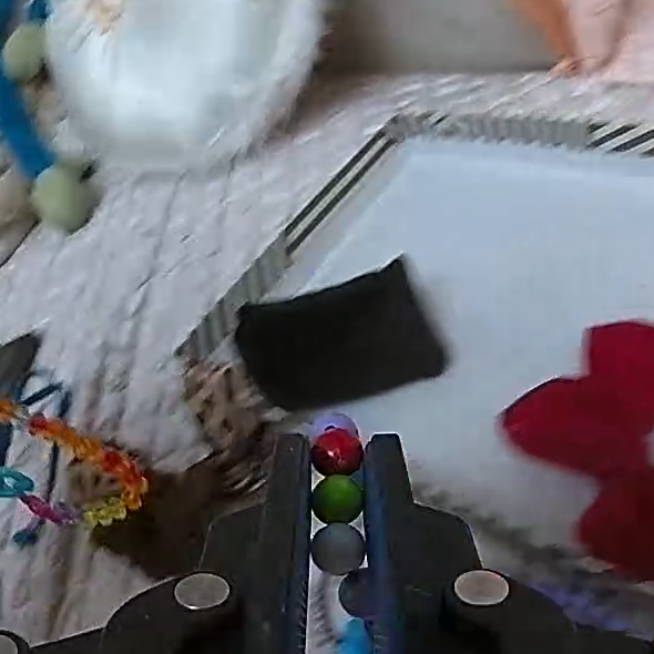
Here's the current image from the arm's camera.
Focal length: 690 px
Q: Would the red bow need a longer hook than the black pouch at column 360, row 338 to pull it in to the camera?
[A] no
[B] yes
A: A
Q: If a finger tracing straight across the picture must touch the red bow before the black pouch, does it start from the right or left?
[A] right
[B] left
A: A
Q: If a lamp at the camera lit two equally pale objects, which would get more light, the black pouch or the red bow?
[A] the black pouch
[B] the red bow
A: B
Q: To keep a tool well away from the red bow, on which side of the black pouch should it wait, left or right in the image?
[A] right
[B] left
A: B
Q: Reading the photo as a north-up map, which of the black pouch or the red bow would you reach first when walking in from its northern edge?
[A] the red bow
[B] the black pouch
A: B
